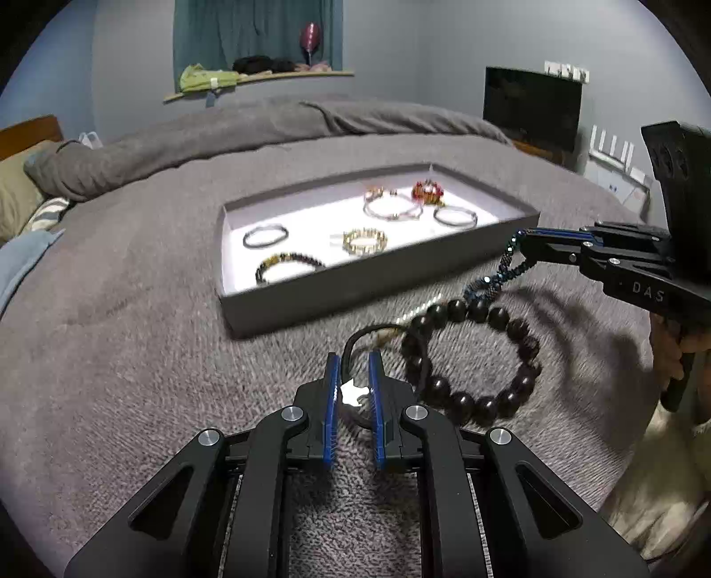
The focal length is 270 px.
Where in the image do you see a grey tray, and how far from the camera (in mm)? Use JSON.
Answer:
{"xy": [356, 289], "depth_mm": 172}

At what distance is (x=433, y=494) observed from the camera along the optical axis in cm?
4.6

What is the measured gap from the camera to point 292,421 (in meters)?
0.073

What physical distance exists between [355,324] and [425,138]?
2.583 ft

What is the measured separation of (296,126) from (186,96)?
1.695 meters

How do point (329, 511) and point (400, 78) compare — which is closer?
point (329, 511)

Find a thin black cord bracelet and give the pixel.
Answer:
(356,338)

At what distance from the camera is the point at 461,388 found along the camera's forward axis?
0.420ft

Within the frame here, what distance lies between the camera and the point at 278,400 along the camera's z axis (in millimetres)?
121

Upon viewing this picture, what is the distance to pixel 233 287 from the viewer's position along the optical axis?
19.4cm

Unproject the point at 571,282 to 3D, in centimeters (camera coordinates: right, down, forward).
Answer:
(19.4, -1.0, 19.0)

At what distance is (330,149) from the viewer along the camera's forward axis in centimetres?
58.5

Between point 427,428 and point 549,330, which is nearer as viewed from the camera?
point 427,428

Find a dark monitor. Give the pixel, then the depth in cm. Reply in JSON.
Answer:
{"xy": [533, 107], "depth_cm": 105.1}

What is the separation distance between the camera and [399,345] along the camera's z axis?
15.0 cm

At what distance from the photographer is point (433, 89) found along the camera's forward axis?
1.865 metres

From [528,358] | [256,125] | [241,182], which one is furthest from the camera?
[256,125]

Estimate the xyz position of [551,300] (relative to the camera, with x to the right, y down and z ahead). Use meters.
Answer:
(0.152, 0.005, 0.173)

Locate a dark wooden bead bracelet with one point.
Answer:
[471, 356]

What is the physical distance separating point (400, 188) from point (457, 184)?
0.078 metres
